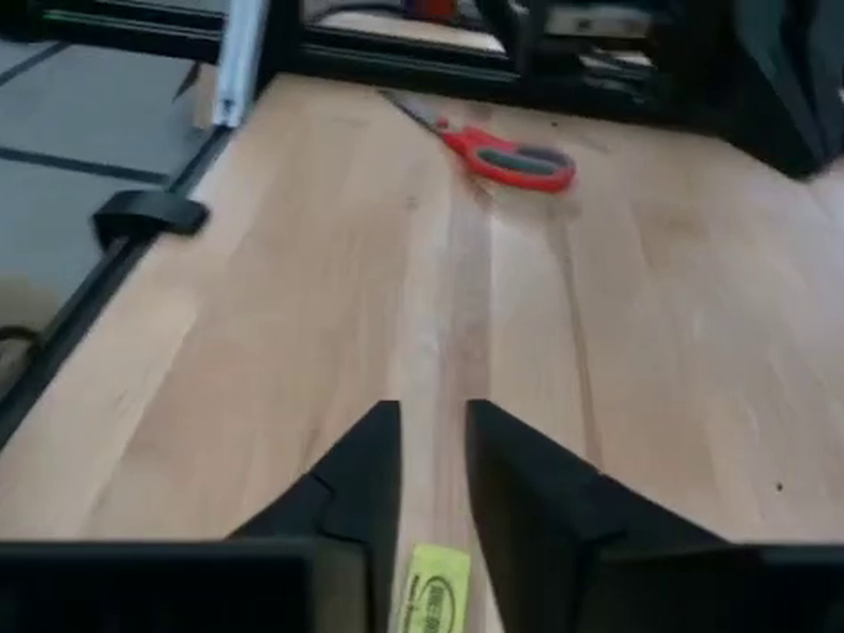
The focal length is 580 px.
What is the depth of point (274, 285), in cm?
29.8
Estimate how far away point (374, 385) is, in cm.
25.7
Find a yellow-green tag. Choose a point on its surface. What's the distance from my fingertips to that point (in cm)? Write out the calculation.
Where the fingertips would meet: pixel (431, 423), depth: about 10.9 cm
Yellow-green tag: pixel (430, 599), depth: about 19.2 cm
Forward = object depth - fingertip depth = 19.2 - 10.9 = 8.3 cm
Right of the fingertips: about 0.8 cm
Down from the fingertips: about 7.3 cm
Straight-line distance = sqrt(forward^2 + right^2 + down^2) = sqrt(8.3^2 + 0.8^2 + 7.3^2) = 11.1 cm
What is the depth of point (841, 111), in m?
0.209
